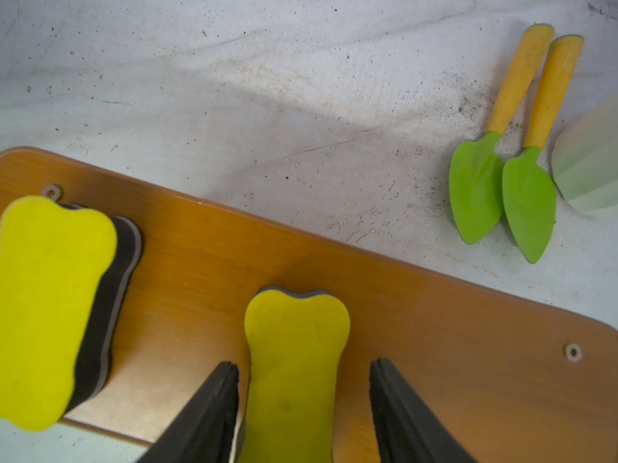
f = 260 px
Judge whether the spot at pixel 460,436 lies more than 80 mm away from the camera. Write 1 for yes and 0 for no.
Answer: 1
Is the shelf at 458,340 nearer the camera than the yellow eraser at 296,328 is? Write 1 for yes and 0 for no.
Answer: 0
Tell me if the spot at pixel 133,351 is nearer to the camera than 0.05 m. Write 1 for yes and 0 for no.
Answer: 0
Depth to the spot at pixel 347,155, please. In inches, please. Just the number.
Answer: 10.6
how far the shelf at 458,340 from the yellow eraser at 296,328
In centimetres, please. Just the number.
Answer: 7.5
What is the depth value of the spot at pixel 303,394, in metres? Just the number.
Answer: 0.090
